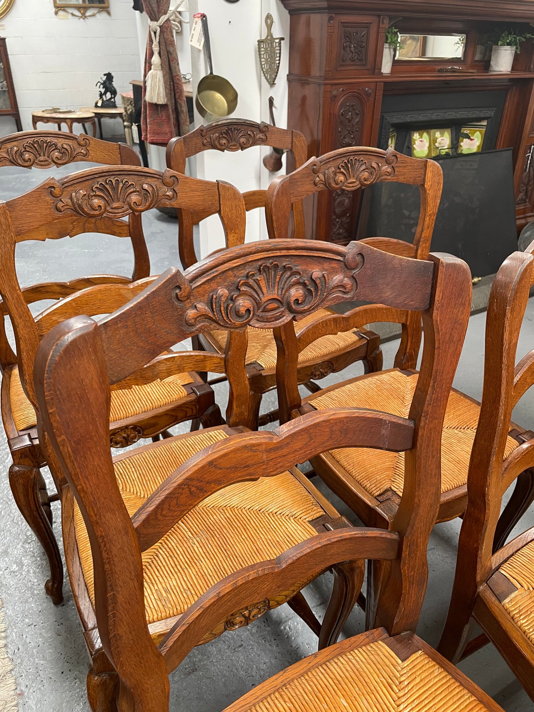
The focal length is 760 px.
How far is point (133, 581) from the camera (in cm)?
85.7
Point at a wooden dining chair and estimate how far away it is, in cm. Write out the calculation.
Location: (388, 385)
Edges: (343, 152), (391, 525)
Span in the image = sqrt((391 - 343)^2 + (525 - 152)^2) = 376 px
Physical span: about 73.4 cm
Distance from the camera = focal length * physical span / span in the image = 760 * 73.4 / 376 = 148.4 cm
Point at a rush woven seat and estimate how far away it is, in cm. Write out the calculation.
Location: (206, 526)
Edges: (78, 545), (320, 507)
Span in the image = sqrt((320 - 78)^2 + (545 - 507)^2) = 245 px
Physical span: about 39.1 cm
Distance from the camera = focal length * physical span / span in the image = 760 * 39.1 / 245 = 121.3 cm
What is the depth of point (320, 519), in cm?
124.5
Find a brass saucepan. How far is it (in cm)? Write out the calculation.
Location: (214, 87)
Edges: (203, 13), (218, 115)
Span in the image = sqrt((218 - 203)^2 + (115 - 13)^2) = 103 px
Physical span: about 37.3 cm
Distance from the camera = focal length * physical span / span in the image = 760 * 37.3 / 103 = 275.2 cm
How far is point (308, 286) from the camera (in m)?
0.86
